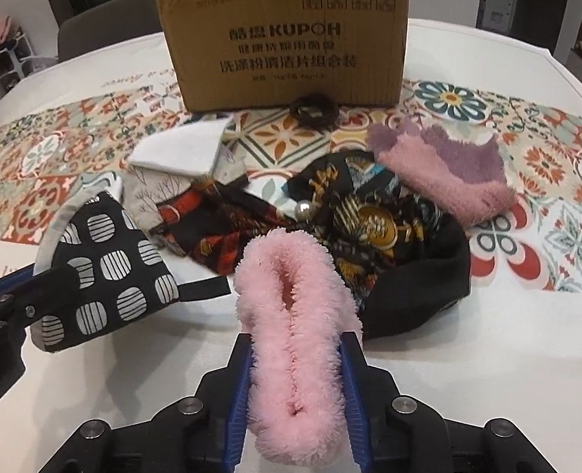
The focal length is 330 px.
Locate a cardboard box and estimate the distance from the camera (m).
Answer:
(284,40), 0.271 m

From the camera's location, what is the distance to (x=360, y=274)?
0.614ft

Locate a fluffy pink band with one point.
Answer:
[290, 325]

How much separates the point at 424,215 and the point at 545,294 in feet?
0.38

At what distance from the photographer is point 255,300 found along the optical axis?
0.12m

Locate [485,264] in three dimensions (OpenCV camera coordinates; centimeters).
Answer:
(14.0, 1.8, 21.0)

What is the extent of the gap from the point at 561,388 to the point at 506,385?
0.05 m

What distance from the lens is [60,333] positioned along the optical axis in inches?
5.24

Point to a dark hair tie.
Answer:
(315, 110)

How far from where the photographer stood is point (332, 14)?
0.803 ft

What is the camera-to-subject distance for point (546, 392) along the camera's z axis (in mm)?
150

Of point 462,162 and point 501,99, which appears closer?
point 462,162

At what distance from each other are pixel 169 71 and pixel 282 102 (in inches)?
9.86

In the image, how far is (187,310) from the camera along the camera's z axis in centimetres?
21.2

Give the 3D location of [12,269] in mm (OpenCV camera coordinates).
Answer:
(-288, 29, 253)

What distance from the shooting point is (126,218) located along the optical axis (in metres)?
0.18

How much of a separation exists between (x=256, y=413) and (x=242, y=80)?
1.010 feet

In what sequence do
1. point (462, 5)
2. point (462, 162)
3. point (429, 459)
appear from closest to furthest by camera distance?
point (429, 459), point (462, 162), point (462, 5)

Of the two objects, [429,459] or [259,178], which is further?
[259,178]

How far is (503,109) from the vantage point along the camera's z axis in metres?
0.33
